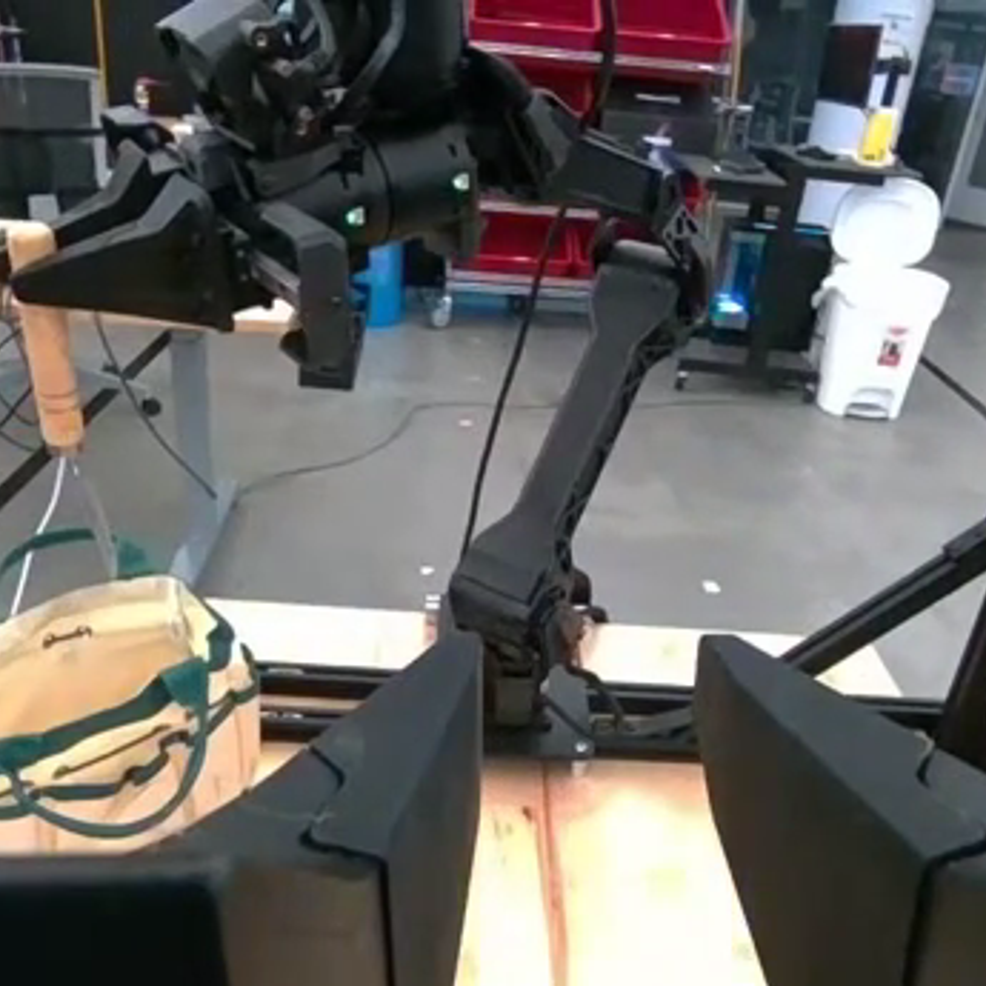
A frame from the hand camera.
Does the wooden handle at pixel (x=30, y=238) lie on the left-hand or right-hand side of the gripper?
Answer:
Left.
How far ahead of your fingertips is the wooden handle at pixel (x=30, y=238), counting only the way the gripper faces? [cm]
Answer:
26.5cm.
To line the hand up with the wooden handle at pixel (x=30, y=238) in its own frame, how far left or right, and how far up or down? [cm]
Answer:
Left by 19.2cm and up by 3.8cm.
